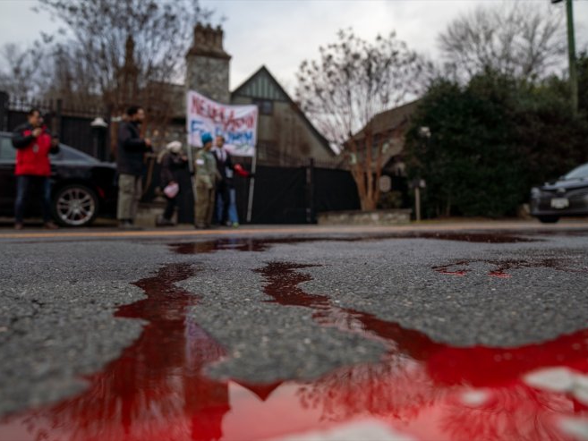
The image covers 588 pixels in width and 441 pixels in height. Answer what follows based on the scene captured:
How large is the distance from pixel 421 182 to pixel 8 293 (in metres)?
11.7

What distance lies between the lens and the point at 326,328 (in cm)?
110

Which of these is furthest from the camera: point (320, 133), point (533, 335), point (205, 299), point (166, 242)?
point (320, 133)

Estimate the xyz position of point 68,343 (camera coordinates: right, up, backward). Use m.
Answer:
(-0.49, -0.26, -0.95)

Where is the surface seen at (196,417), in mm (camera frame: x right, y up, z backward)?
(-154, -310, -697)

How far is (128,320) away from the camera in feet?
3.83

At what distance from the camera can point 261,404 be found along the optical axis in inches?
28.8

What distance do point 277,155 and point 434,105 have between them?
4.91 m

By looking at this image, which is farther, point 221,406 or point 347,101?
point 347,101

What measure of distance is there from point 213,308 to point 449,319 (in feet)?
2.22

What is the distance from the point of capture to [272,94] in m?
27.5

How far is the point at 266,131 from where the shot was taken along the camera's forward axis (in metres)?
26.8

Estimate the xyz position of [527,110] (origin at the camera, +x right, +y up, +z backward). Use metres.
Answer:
(7.15, 3.37, -13.77)

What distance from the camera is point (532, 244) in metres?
3.91

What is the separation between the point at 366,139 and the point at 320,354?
541 inches

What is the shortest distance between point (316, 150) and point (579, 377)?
27.2m

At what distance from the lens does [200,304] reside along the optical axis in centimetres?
141

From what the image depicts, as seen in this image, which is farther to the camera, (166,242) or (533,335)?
(166,242)

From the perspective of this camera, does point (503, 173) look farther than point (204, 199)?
Yes

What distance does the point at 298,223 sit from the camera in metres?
13.0

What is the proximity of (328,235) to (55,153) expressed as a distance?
15.4ft

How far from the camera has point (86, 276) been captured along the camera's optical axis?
197 cm

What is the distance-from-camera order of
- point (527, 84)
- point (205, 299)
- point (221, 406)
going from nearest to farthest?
point (221, 406)
point (205, 299)
point (527, 84)
